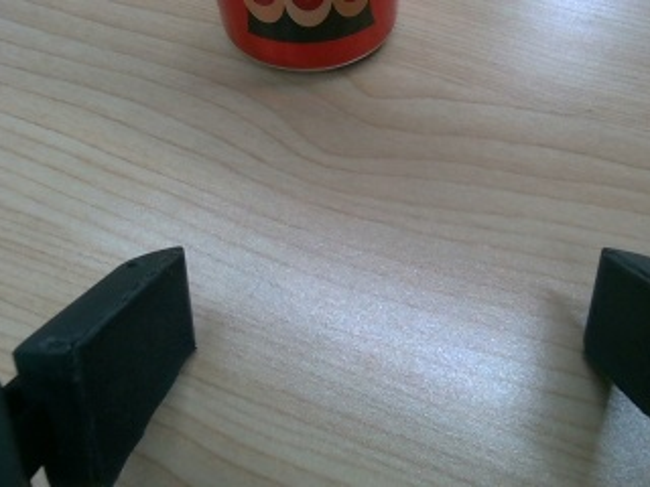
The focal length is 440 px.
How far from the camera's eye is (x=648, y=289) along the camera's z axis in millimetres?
68

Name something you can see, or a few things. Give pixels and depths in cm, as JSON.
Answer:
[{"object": "can", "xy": [307, 31], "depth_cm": 12.3}]

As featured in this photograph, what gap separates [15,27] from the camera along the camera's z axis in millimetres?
156

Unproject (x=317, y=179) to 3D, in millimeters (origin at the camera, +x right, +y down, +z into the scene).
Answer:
(-2, -17, 121)

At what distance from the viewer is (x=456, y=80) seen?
0.445 feet

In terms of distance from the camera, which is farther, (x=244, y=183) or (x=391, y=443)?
(x=244, y=183)

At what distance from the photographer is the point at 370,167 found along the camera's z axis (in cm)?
12.2

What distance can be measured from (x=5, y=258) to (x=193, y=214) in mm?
47

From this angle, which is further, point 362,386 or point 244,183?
point 244,183

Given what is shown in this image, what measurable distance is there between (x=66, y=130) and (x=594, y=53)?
166 millimetres

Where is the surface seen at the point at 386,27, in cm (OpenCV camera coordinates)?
(1.9, -6.6, 13.4)

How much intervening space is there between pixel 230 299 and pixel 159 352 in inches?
1.20

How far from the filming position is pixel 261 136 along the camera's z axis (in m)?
0.129

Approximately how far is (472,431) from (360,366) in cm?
2.7

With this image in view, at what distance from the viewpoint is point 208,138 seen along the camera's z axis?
5.09 inches

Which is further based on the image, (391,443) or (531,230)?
(531,230)

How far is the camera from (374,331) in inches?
3.98

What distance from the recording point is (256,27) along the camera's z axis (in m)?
0.126
